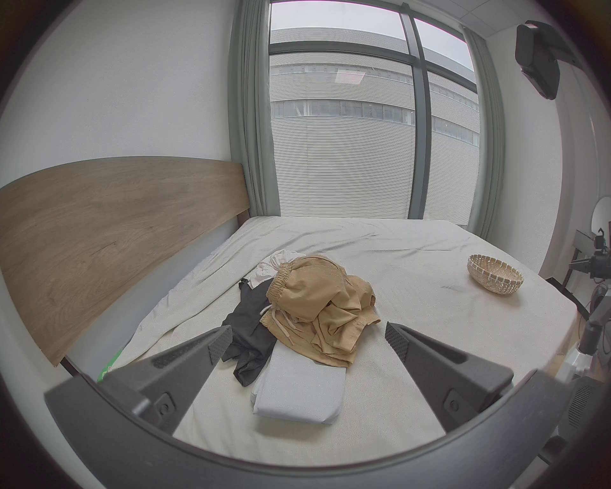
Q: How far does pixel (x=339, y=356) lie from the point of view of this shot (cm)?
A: 30.4 cm
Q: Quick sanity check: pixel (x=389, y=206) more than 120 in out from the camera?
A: no
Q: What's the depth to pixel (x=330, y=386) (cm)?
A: 24.2 cm
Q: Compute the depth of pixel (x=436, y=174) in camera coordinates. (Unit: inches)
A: 49.0 in
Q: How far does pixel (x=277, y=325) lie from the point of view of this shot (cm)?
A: 34.6 cm
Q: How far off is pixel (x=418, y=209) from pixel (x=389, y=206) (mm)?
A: 286 mm
